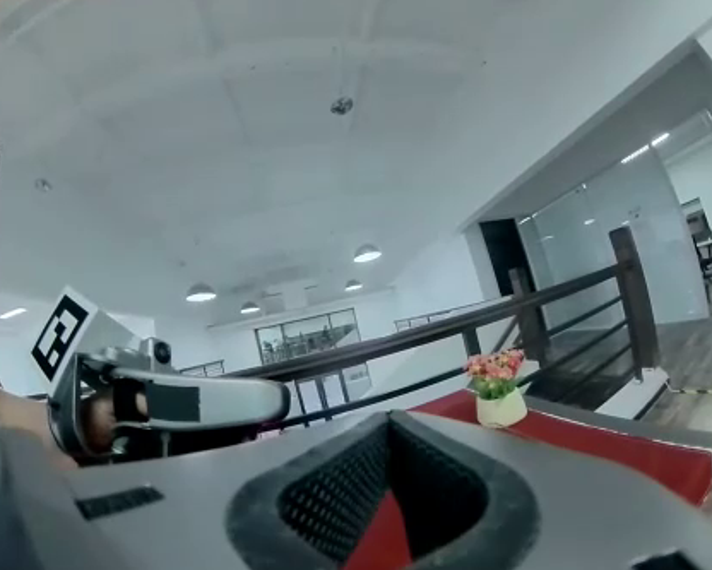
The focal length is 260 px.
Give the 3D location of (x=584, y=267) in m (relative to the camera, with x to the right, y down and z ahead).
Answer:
(3.806, -0.301, 3.364)

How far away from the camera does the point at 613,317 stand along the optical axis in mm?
2689

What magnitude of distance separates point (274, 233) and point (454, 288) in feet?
11.89

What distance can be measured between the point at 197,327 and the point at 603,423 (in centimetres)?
762.8

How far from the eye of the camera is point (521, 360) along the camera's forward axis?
553 millimetres

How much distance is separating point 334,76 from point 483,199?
2.29 metres

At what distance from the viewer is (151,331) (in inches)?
206.01

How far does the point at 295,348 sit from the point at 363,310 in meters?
1.98

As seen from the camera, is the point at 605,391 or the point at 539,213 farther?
the point at 539,213

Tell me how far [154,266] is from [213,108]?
3847 mm

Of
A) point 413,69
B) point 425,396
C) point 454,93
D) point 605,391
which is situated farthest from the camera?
point 454,93

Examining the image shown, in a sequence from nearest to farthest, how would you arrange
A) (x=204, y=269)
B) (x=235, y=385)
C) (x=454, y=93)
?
(x=235, y=385)
(x=454, y=93)
(x=204, y=269)

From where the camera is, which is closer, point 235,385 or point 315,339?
point 235,385

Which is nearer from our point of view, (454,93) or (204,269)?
(454,93)

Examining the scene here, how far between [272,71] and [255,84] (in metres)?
0.25

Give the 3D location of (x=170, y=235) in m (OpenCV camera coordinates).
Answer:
(-3.514, -0.925, 4.386)

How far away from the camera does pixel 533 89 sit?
1752mm

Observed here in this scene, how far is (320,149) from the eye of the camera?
3.45 m

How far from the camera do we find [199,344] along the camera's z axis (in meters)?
6.21

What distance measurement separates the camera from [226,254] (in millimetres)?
5212

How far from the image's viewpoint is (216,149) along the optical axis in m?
3.02

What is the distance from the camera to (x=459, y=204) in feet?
11.55

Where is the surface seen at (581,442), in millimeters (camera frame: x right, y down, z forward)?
(433, 315, 347)
